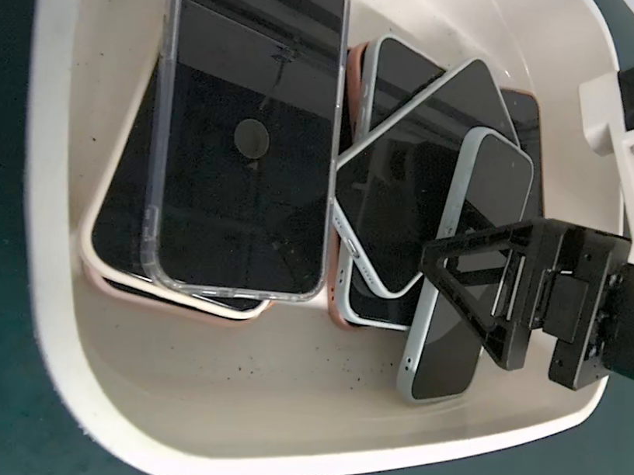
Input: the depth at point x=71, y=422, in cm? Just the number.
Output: 22.8
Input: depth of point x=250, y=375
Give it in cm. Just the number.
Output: 26.4
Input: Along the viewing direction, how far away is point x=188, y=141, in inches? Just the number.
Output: 8.7
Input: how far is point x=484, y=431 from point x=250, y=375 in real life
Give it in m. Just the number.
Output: 0.121
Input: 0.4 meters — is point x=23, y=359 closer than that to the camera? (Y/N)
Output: Y
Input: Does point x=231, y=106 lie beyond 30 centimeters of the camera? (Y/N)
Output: N
